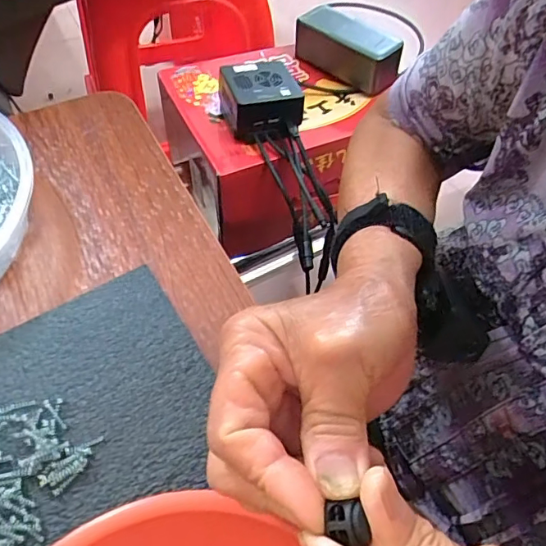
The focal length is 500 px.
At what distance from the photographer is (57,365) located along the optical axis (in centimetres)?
29.1

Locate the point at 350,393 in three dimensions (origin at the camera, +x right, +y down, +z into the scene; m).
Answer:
(0.029, 0.044, 0.185)

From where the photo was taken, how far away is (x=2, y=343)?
299 mm

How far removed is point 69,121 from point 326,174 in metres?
0.277

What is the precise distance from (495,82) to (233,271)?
0.198 m

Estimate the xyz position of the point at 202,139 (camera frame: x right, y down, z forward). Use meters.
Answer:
(-0.075, -0.143, 0.536)

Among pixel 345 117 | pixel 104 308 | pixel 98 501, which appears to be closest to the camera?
pixel 98 501

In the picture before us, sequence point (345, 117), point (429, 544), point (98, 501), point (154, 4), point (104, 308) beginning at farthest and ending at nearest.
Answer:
1. point (154, 4)
2. point (345, 117)
3. point (104, 308)
4. point (98, 501)
5. point (429, 544)

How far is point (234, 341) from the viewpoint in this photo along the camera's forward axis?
19.5cm

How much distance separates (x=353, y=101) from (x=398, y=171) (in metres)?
0.317

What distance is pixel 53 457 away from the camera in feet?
0.846

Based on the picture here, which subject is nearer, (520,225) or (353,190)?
(520,225)

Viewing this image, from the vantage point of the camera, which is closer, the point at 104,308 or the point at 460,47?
the point at 460,47

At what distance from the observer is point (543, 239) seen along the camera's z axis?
258 mm

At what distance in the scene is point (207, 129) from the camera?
1.795 ft

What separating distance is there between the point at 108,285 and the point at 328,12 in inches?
18.03

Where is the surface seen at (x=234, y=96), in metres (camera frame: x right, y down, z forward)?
(-0.038, -0.178, 0.503)

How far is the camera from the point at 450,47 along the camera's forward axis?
0.946ft

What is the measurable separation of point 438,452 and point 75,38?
139.4 cm

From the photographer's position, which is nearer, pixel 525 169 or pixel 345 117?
pixel 525 169

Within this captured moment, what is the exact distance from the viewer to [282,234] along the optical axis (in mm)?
628

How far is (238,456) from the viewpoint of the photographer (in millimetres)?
176

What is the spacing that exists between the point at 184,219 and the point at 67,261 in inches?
3.47
